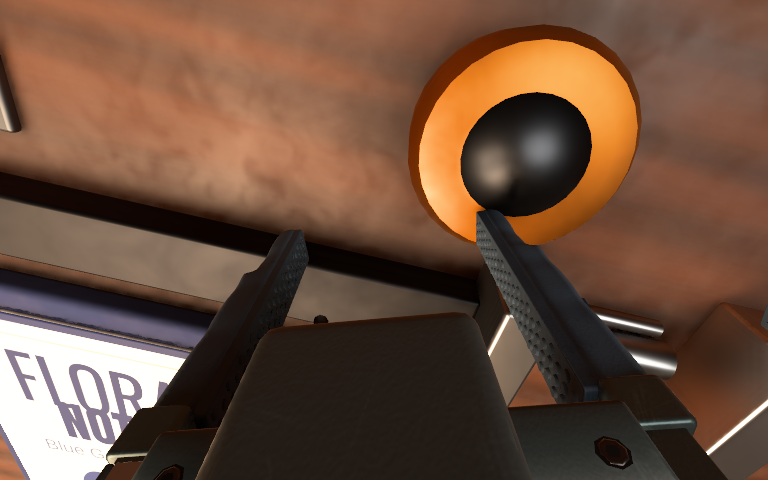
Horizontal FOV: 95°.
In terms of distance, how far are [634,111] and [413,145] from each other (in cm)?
8.9

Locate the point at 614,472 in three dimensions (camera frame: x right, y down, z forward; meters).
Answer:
(0.032, 0.032, 0.049)

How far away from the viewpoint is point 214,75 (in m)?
0.194

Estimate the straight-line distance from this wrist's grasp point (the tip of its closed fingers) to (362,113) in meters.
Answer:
0.076

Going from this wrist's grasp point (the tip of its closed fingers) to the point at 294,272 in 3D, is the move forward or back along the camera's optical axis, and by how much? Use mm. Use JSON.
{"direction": "back", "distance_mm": 22}

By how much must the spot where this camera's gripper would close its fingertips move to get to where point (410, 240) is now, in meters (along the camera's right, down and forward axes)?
(0.015, 0.002, 0.066)

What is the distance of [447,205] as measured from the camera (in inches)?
6.50

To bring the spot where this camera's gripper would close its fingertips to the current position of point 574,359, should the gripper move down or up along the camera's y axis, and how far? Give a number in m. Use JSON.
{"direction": "down", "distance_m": 0.029}

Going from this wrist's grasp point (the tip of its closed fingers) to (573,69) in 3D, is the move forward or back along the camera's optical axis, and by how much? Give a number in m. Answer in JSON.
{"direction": "back", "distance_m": 0.035}

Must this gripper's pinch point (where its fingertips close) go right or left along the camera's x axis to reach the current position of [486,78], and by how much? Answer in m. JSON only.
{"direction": "right", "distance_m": 0.037}

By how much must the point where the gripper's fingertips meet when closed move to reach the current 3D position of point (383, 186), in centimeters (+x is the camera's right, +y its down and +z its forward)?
(-0.3, -3.1, 4.9)

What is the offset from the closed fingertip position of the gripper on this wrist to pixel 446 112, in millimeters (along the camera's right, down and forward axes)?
(23, -51, -23)

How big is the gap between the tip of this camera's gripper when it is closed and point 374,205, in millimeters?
60

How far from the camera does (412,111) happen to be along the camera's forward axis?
0.195 metres

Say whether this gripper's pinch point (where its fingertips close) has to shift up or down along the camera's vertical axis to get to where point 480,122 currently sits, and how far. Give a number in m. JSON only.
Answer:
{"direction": "up", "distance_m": 0.046}

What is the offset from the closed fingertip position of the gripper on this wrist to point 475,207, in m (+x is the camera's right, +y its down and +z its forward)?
(0.040, -0.013, -0.005)

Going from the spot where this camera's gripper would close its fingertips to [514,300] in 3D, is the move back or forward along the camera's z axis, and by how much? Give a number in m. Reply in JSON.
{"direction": "back", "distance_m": 0.055}

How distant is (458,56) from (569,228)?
0.304ft

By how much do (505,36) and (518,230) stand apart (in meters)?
0.082

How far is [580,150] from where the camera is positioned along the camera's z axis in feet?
0.473
